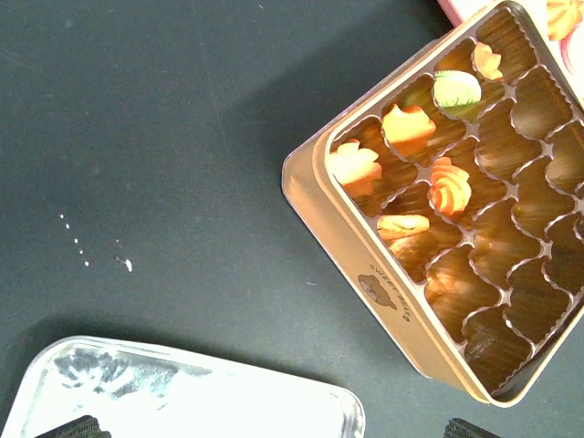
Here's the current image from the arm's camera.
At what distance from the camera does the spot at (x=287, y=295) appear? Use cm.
Approximately 23.4 centimeters.
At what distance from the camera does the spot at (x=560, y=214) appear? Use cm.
Approximately 25.6 centimeters.
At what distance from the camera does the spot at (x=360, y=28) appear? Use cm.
Approximately 26.9 centimeters.
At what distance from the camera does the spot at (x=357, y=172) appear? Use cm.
Approximately 22.1 centimeters.
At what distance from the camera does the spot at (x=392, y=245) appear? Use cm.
Approximately 22.8 centimeters.
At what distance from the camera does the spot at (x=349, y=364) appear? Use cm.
Approximately 24.7 centimeters.
